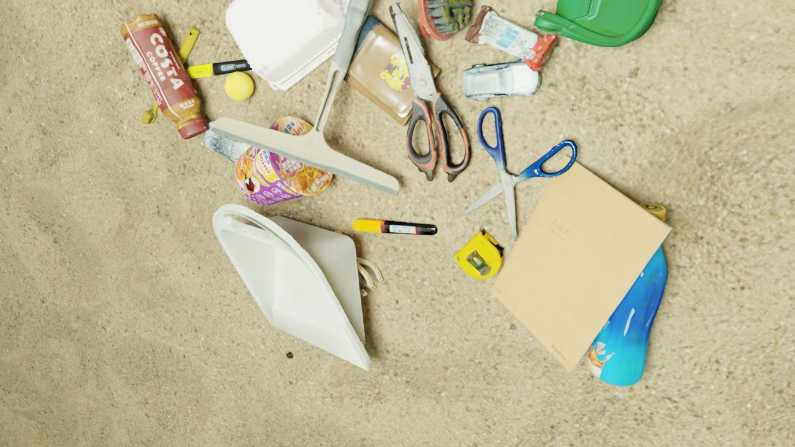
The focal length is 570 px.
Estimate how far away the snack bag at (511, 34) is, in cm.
63.5
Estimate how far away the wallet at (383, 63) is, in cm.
71.2
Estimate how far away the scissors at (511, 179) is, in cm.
69.3
